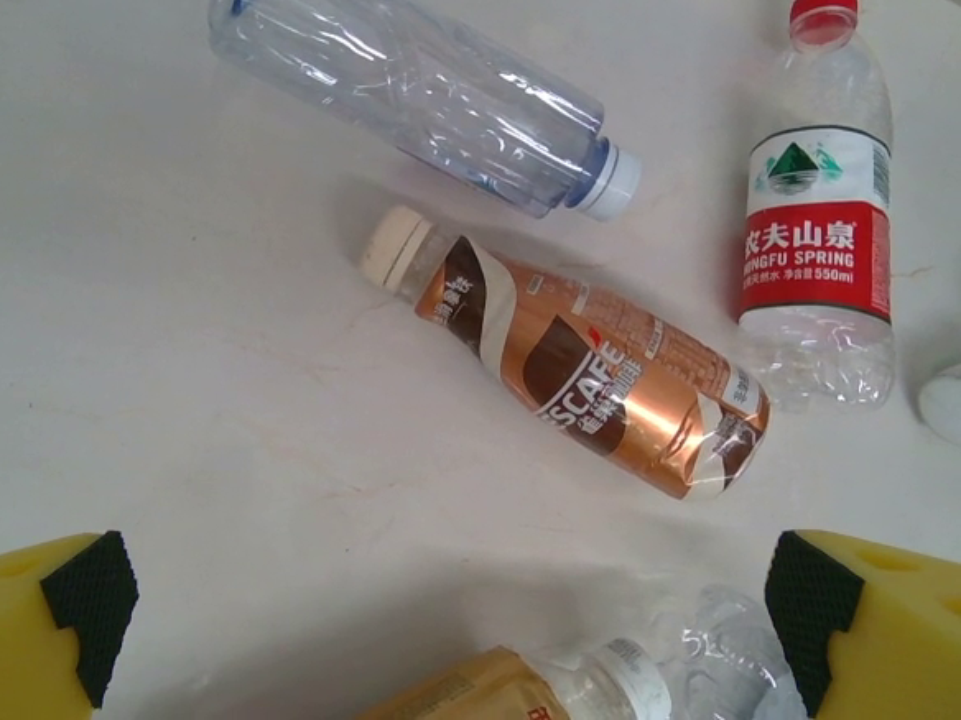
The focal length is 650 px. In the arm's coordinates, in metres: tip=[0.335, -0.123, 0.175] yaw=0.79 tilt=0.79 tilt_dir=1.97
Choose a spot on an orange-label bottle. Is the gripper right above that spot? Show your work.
Orange-label bottle: pixel (501, 696)
Where the gripper would land: (294, 527)
Error right in the picture ~ 0.061 m
Error up in the picture ~ -0.051 m
Picture right, in the arm's axes = (cos(yaw), sin(yaw)) = (cos(0.79), sin(0.79)) = (0.704, 0.710)
Picture up, in the arm's axes = (-sin(yaw), cos(yaw)) = (-0.710, 0.704)
Move = error right * picture right + error up * picture up = 0.061 * (0.704, 0.710) + (-0.051) * (-0.710, 0.704) = (0.079, 0.007) m
New position = tip + move = (0.335, -0.123) + (0.079, 0.007) = (0.414, -0.116) m
Length of the move = sqrt(0.079**2 + 0.007**2) = 0.079 m
Lined up (within 0.02 m)? 0.079 >= 0.02, so no
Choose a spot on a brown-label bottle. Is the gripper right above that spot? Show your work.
Brown-label bottle: pixel (591, 377)
Where the gripper would land: (294, 527)
Error right in the picture ~ 0.096 m
Error up in the picture ~ 0.051 m
Picture right, in the arm's axes = (cos(yaw), sin(yaw)) = (cos(0.79), sin(0.79)) = (0.704, 0.710)
Picture up, in the arm's axes = (-sin(yaw), cos(yaw)) = (-0.710, 0.704)
Move = error right * picture right + error up * picture up = 0.096 * (0.704, 0.710) + 0.051 * (-0.710, 0.704) = (0.031, 0.104) m
New position = tip + move = (0.335, -0.123) + (0.031, 0.104) = (0.366, -0.019) m
Length of the move = sqrt(0.031**2 + 0.104**2) = 0.109 m
Lined up (within 0.02 m)? 0.109 >= 0.02, so no
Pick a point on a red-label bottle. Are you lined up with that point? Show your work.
Red-label bottle: pixel (817, 227)
Where the gripper would land: (294, 527)
Error right in the picture ~ 0.218 m
Error up in the picture ~ 0.125 m
Picture right, in the arm's axes = (cos(yaw), sin(yaw)) = (cos(0.79), sin(0.79)) = (0.704, 0.710)
Picture up, in the arm's axes = (-sin(yaw), cos(yaw)) = (-0.710, 0.704)
Move = error right * picture right + error up * picture up = 0.218 * (0.704, 0.710) + 0.125 * (-0.710, 0.704) = (0.065, 0.243) m
New position = tip + move = (0.335, -0.123) + (0.065, 0.243) = (0.400, 0.120) m
Length of the move = sqrt(0.065**2 + 0.243**2) = 0.252 m
Lined up (within 0.02 m)? 0.252 >= 0.02, so no
